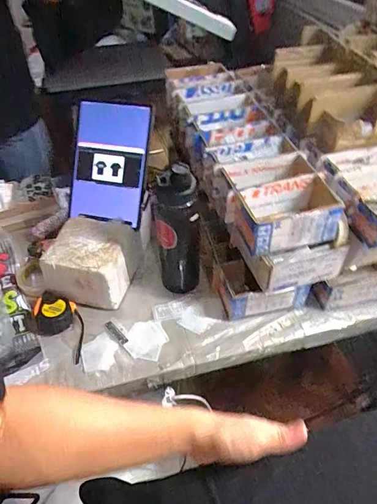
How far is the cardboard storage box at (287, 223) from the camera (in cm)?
64.9
